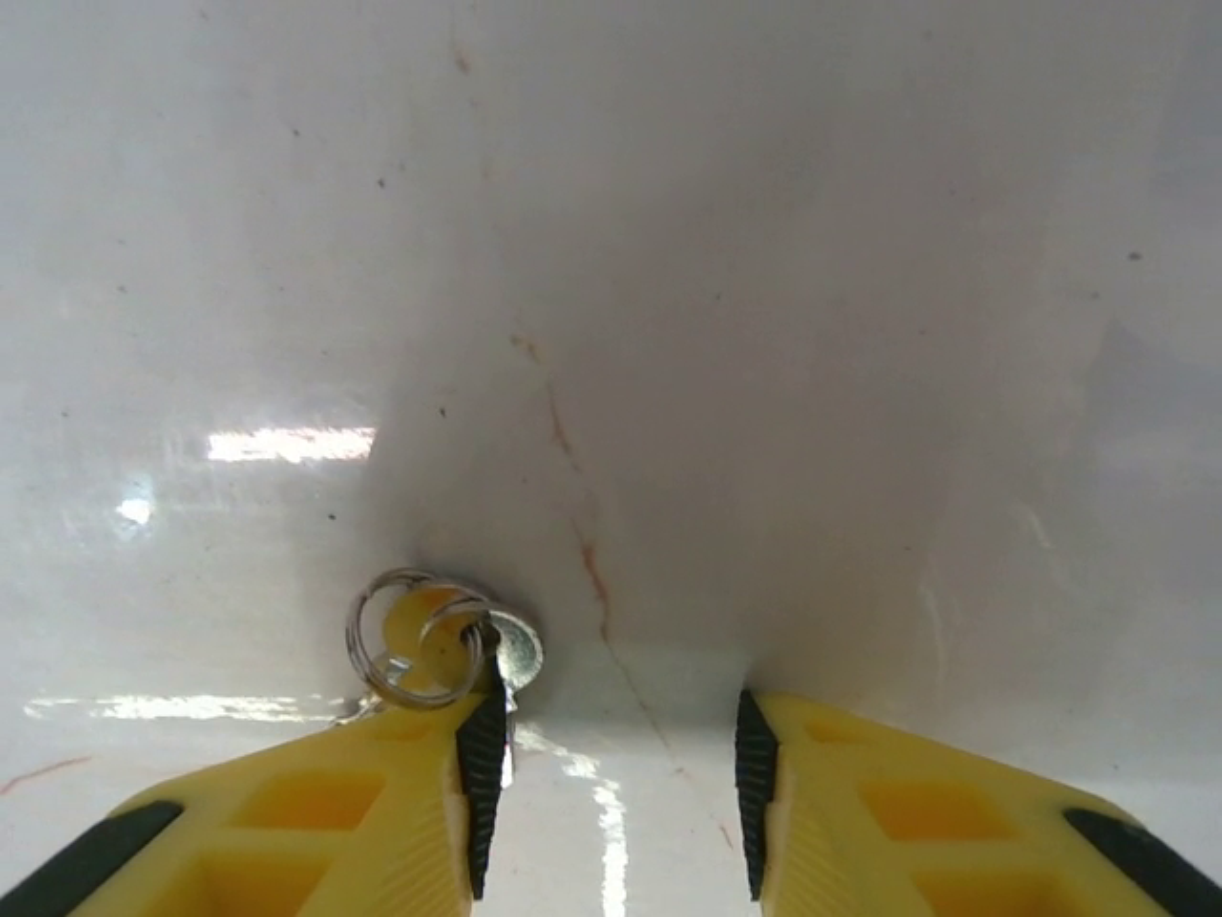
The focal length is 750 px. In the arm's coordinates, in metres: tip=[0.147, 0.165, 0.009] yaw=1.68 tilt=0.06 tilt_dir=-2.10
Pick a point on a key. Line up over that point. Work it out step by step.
Key: at (512, 650)
Going straight down, the gripper lands at: (618, 727)
Offset right in the image ≈ -0.013 m
Offset up in the image ≈ 0.012 m
Image right, in the arm's axes = (cos(yaw), sin(yaw)) = (cos(1.68), sin(1.68)) = (-0.109, 0.994)
Image up, in the arm's axes = (-sin(yaw), cos(yaw)) = (-0.994, -0.109)
Move = offset right · image right + offset up · image up = -0.013 · (-0.109, 0.994) + 0.012 · (-0.994, -0.109) = (-0.011, -0.014) m
Goal = tip + move = (0.147, 0.165) + (-0.011, -0.014) = (0.136, 0.151) m
Length of the move = √((-0.011)² + (-0.014)²) = 0.018 m
Lined up to begin with (within 0.02 m)? 0.018 < 0.02, so yes
